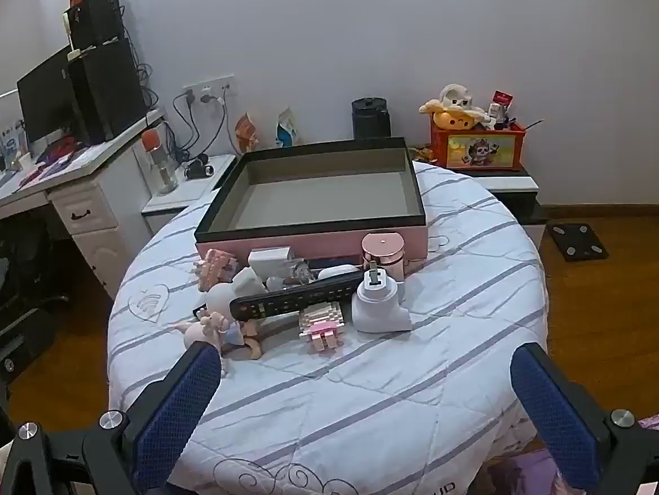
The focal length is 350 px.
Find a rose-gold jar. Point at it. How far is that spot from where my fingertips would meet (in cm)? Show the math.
Where the fingertips would meet: at (365, 343), depth ≈ 12.9 cm
Rose-gold jar: at (384, 249), depth ≈ 35.4 cm
Ahead = object depth − fingertip depth = 35.4 − 12.9 = 22.5 cm
Right of the fingertips ≈ 2.0 cm
Down from the fingertips ≈ -3.5 cm
Distance = √(ahead² + right² + down²) = √(22.5² + 2.0² + (-3.5)²) = 22.9 cm
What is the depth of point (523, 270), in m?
0.372
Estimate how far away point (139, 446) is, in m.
0.058
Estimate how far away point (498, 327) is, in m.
0.316
